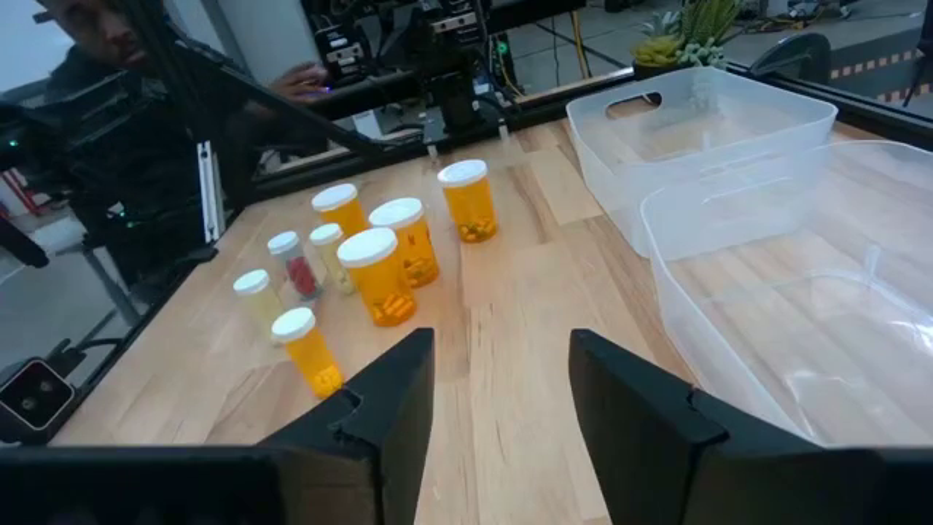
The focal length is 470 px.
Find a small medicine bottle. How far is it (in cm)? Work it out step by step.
Pixel: (400, 213)
Edges: (389, 202), (436, 275)
Size in the image = √((436 − 389)² + (275 − 202)²) = 87 px
Real size ≈ 7.4 cm
Depth = focal length × real size ÷ size in the image = 470 × 7.4 ÷ 87 = 40.0 cm
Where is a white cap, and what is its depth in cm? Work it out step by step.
Pixel: (371, 245)
Edges: (339, 259), (396, 236)
Size in the image = √((396 − 339)² + (259 − 236)²) = 61 px
Real size ≈ 4.5 cm
Depth = focal length × real size ÷ size in the image = 470 × 4.5 ÷ 61 = 34.7 cm
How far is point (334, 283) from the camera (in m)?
0.43
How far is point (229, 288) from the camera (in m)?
0.51
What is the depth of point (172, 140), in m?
0.81
